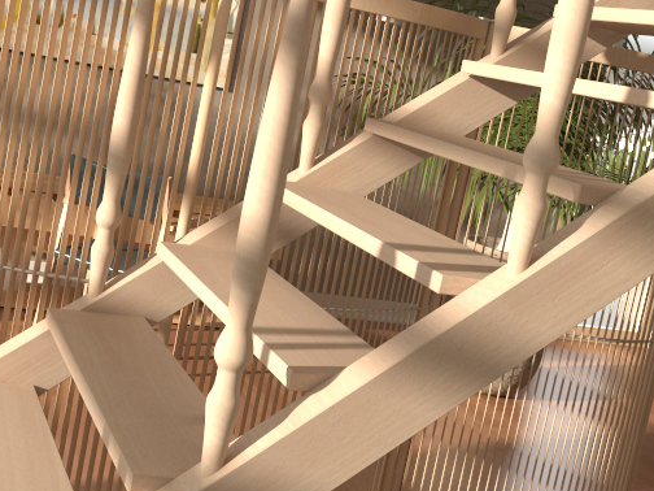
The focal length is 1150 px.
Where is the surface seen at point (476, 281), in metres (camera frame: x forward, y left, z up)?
(1.77, -0.23, -0.05)

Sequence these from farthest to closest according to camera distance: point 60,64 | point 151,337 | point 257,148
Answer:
1. point 60,64
2. point 151,337
3. point 257,148

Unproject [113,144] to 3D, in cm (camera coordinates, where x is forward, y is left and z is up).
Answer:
(240, 45, 21)

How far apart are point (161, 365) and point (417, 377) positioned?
0.66 m

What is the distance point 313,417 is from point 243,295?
21 centimetres

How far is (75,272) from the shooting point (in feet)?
20.0

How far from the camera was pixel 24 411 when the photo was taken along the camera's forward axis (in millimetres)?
2282

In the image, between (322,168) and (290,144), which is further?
(322,168)

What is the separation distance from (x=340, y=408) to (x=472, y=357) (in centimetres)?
22

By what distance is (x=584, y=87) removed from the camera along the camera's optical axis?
219 centimetres

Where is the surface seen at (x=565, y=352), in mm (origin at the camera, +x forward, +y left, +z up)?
(6989, -1437, -644)

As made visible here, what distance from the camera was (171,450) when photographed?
176 centimetres

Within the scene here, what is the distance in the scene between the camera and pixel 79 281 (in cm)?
264

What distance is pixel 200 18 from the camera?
19.8 feet

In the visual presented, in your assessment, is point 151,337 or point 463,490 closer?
point 151,337

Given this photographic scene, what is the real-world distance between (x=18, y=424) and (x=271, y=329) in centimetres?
61

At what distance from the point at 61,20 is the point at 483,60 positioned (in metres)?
3.59

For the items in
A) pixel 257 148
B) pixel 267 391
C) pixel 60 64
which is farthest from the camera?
pixel 267 391

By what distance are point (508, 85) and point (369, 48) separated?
12.5ft

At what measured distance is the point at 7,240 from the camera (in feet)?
8.54

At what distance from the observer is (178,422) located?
1.89 meters

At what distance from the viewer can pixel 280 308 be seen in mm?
2077
